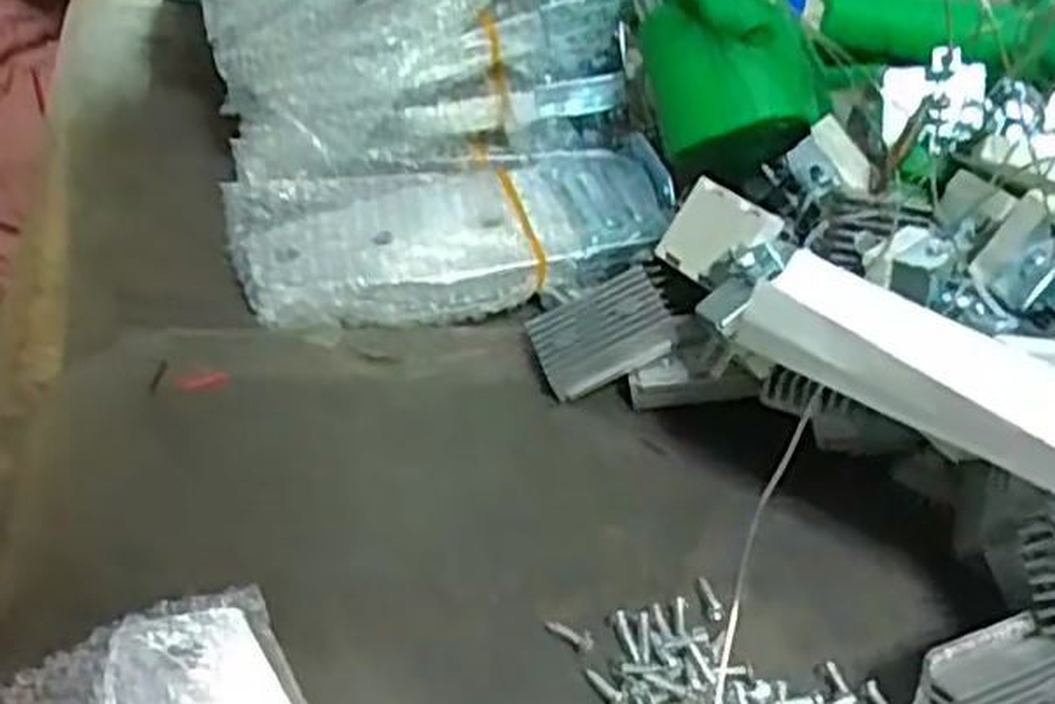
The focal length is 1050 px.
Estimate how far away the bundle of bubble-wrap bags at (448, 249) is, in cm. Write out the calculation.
Endpoints: (233, 263), (669, 221)
Actual size: about 16.2 cm
Size in pixels = sqrt((669 - 233)^2 + (263 - 221)^2) = 438 px
Depth = focal length * actual size / size in pixels = 1050 * 16.2 / 438 = 38.8 cm
